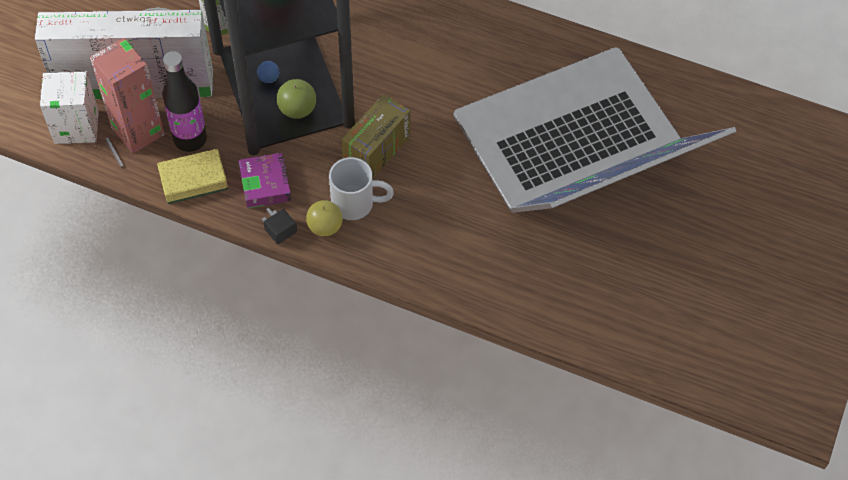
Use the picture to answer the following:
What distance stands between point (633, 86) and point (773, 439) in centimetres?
70.3

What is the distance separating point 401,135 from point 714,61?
47.23 inches

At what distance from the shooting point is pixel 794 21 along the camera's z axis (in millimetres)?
3497

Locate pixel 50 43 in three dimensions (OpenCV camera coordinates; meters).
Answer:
(-0.637, -0.335, 2.443)

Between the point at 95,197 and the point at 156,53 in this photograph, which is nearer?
the point at 156,53

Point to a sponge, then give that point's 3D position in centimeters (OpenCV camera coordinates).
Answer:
[192,176], at (-39.9, -11.0, 247.2)

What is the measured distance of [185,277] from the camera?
311.5cm

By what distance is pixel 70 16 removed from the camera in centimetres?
245.8

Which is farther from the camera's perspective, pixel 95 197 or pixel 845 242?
pixel 95 197

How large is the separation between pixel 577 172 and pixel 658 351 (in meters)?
0.360

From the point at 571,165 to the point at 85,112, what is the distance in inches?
33.35

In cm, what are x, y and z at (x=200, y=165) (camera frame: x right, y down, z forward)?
(-38.7, -12.9, 248.4)

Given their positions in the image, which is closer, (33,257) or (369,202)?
(369,202)

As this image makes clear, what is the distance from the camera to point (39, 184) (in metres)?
3.228

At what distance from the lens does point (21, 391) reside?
2974mm

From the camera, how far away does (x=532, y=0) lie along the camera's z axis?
11.538 feet

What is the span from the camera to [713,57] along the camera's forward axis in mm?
3438

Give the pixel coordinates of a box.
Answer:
[139,29]

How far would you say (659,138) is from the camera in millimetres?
2550
